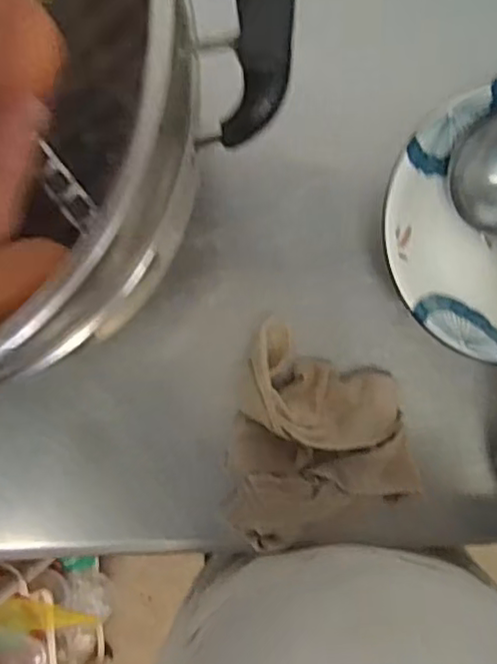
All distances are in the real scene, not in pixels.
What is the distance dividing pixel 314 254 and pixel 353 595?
309 mm

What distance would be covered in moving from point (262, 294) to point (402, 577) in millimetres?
283

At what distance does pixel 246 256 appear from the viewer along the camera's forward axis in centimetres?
56.5

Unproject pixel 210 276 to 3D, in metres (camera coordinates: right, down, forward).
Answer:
(-0.030, -0.043, 0.566)

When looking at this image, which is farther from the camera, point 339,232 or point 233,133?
point 339,232

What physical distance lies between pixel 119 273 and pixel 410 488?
314 millimetres

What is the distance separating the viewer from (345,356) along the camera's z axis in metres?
0.560

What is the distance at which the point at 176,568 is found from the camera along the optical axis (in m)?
1.380

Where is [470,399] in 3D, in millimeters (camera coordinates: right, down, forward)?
(194, 58, 540)

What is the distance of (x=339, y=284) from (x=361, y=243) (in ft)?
0.126

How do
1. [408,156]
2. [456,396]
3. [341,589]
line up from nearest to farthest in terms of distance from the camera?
[341,589]
[408,156]
[456,396]

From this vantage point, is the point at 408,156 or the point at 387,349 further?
the point at 387,349

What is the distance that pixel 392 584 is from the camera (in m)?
0.346

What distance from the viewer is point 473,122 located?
495 mm

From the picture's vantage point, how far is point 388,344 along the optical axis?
1.822 ft

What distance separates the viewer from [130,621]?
131.6cm

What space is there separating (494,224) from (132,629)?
3.773 ft

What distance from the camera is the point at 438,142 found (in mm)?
496

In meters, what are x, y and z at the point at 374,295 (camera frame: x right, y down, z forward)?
(0.110, -0.029, 0.555)

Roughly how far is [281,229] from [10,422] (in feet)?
0.935

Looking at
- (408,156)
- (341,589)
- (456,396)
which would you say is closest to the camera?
(341,589)

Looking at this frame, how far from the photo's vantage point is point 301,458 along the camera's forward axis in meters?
0.516
